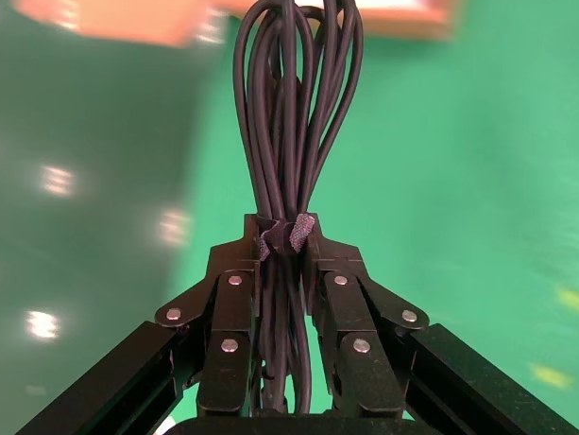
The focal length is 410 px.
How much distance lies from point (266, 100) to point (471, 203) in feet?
0.731

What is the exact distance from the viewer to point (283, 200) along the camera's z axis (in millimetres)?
155

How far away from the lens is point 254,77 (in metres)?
0.146

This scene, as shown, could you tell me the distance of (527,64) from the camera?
29.5cm

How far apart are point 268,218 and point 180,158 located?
284 millimetres

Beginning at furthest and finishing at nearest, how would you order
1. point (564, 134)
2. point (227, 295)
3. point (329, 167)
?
point (329, 167) → point (564, 134) → point (227, 295)

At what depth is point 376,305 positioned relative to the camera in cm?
11.4

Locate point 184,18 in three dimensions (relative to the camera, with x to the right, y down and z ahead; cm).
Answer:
(-8.8, -16.7, 33.8)

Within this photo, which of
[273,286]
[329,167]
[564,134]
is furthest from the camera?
[329,167]

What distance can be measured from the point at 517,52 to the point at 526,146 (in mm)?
65

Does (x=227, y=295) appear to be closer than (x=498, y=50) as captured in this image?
Yes

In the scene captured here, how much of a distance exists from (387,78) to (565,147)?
13.2cm

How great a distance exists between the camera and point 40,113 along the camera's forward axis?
48.7 centimetres

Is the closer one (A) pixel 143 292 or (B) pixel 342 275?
(B) pixel 342 275

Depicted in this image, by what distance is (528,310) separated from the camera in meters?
0.313

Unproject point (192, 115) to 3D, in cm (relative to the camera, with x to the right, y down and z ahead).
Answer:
(-9.6, -10.0, 40.0)

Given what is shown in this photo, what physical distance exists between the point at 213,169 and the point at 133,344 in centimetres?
31.7

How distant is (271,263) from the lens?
15.4cm

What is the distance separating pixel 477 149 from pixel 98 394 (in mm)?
303

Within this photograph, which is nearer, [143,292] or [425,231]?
[425,231]

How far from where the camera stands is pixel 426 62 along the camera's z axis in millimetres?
320

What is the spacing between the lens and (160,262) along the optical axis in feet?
1.460

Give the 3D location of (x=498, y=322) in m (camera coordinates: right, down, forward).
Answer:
(0.158, 0.080, 0.322)
